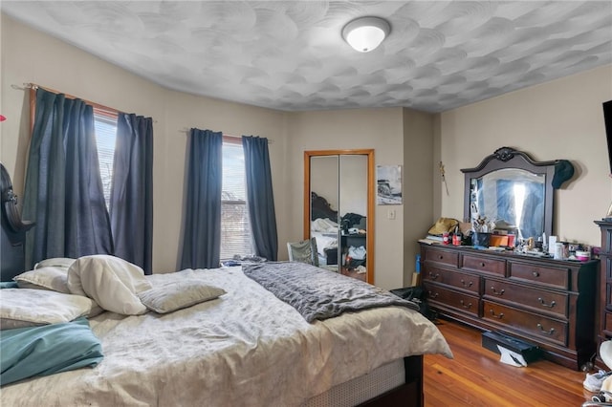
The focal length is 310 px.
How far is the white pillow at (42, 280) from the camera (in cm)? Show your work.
Endpoints: (15, 277), (67, 282)
Real size ≈ 26.6 cm
Size in pixels = √((67 - 15)² + (282 - 277)²) = 52 px
Depth = focal length · real size / size in pixels = 310 · 26.6 / 52 = 158.6 cm
